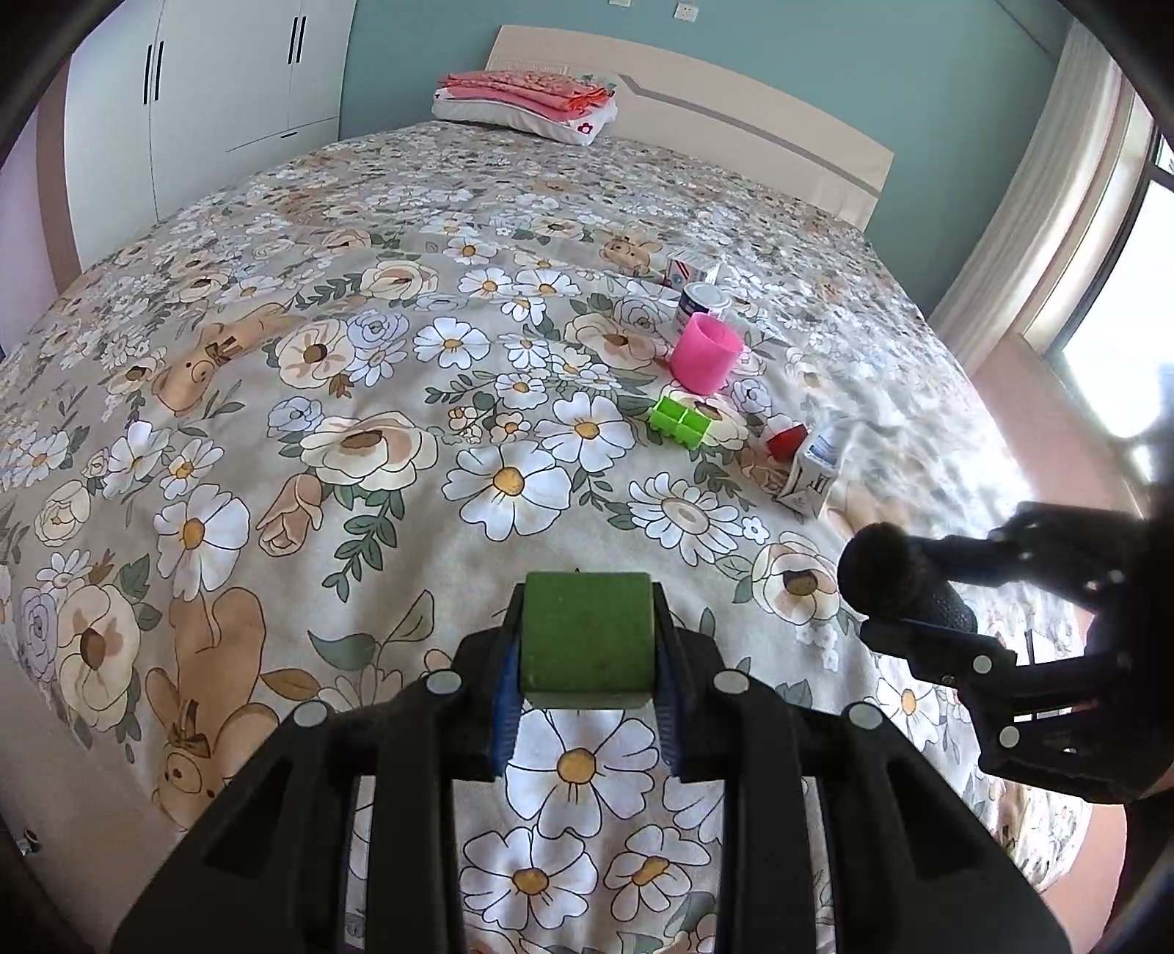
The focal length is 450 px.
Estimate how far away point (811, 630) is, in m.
0.255
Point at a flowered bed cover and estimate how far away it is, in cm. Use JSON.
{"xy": [299, 435], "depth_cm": 25.6}
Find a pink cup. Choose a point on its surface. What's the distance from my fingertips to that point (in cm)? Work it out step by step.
Where the fingertips would meet: at (591, 605), depth ≈ 13.1 cm
Pink cup: at (706, 349), depth ≈ 36.6 cm
Forward = object depth − fingertip depth = 36.6 − 13.1 = 23.5 cm
Right of the fingertips ≈ 9.9 cm
Down from the fingertips ≈ -15.4 cm
Total distance = √(forward² + right² + down²) = √(23.5² + 9.9² + (-15.4)²) = 29.8 cm
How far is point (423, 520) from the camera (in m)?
0.249
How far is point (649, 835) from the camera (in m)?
0.162
